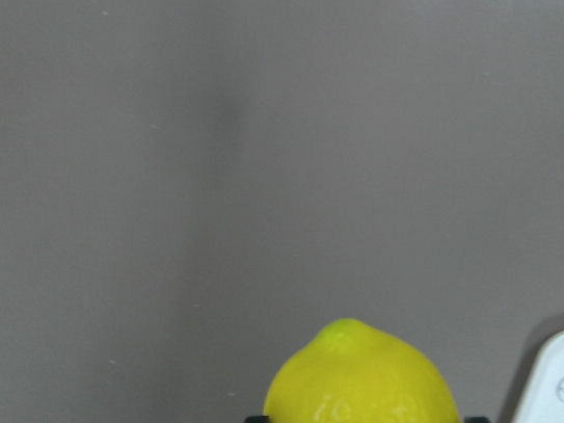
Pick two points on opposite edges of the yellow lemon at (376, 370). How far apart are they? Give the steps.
Physical span ≈ 5.1 cm
Opposite edges: (279, 370), (436, 370)
Apparent span = 436 − 279 = 157 px
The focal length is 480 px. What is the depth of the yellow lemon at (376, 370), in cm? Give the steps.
Distance from the camera = focal length × physical span / apparent span = 480 × 5.1 / 157 = 15.6 cm
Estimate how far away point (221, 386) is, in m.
0.37
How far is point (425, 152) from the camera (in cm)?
38.0
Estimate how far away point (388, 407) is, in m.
0.14
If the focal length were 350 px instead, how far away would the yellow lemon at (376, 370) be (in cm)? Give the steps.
Distance from the camera = focal length × physical span / apparent span = 350 × 5.1 / 157 = 11.4 cm
